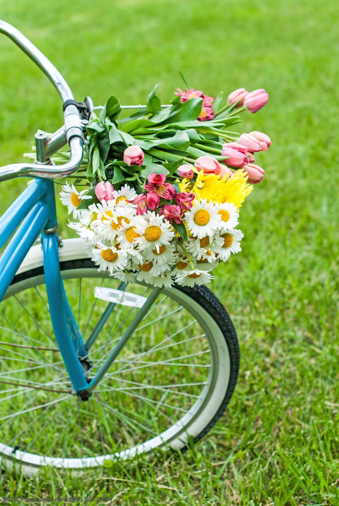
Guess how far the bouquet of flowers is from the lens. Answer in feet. about 4.9 feet
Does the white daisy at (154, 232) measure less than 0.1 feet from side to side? no
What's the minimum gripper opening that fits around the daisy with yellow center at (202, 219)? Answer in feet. about 0.3 feet
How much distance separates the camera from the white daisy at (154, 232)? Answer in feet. about 4.9 feet
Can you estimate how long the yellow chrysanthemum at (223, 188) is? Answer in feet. about 0.5 feet
